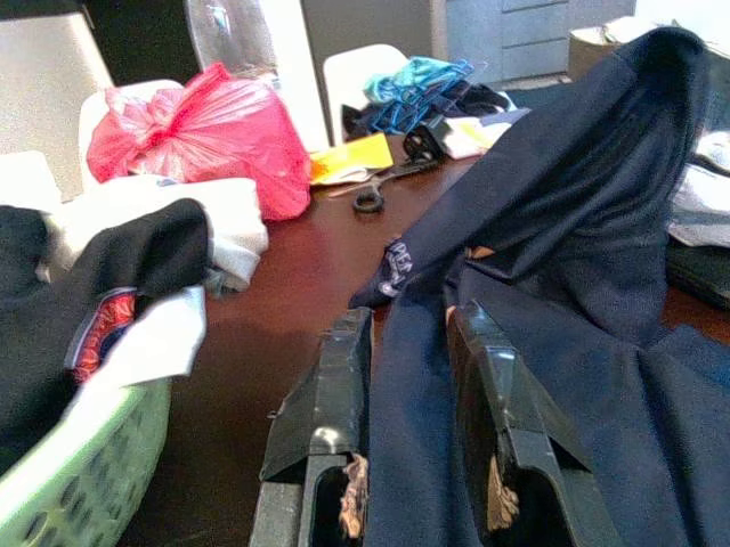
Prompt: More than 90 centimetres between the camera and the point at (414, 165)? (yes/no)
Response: No.

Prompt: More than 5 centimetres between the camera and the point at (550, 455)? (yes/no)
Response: Yes.

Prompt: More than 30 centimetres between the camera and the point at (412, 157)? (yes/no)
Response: Yes.

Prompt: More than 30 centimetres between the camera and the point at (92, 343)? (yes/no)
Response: No.

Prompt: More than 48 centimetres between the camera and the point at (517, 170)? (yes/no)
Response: No.

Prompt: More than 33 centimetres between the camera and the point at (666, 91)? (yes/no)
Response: No.

